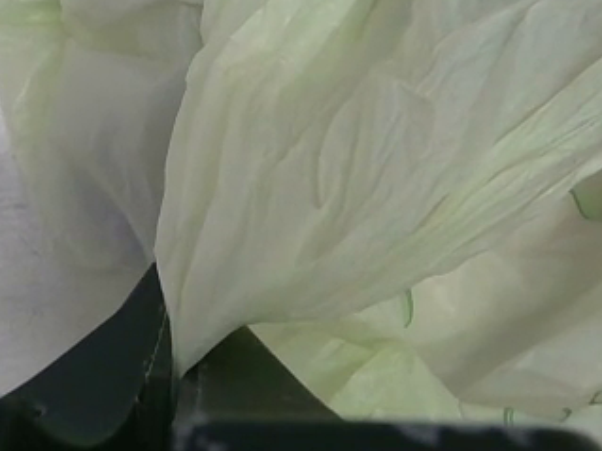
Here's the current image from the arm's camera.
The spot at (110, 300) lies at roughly 0.237 m from the camera.
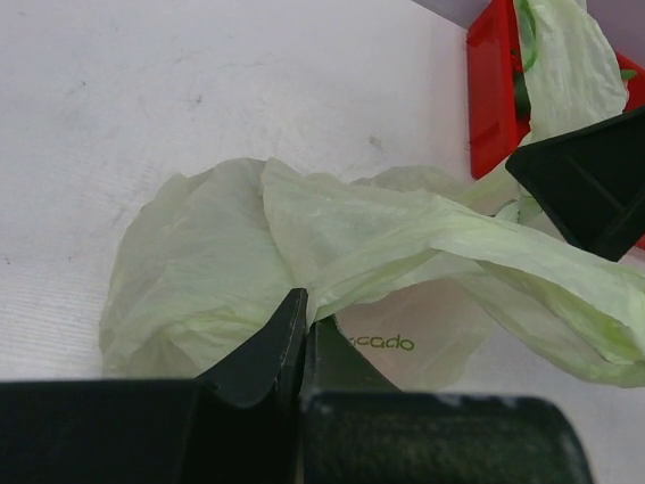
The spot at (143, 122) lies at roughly 0.385 m from the camera.
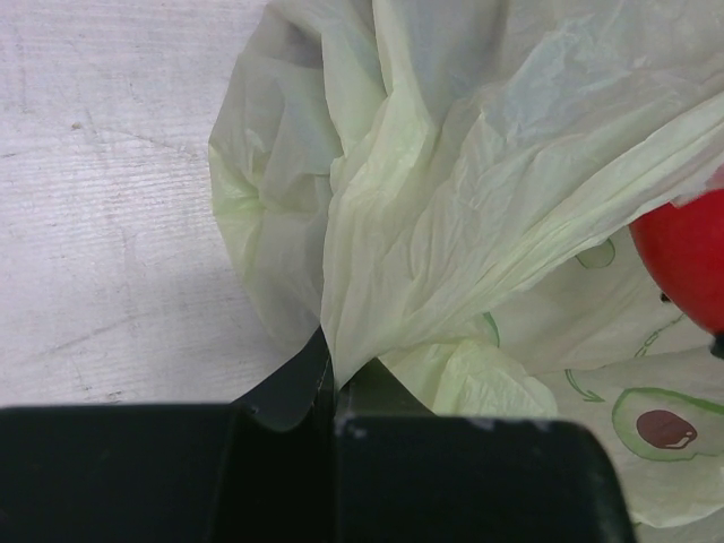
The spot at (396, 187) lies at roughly 0.133 m from the camera.
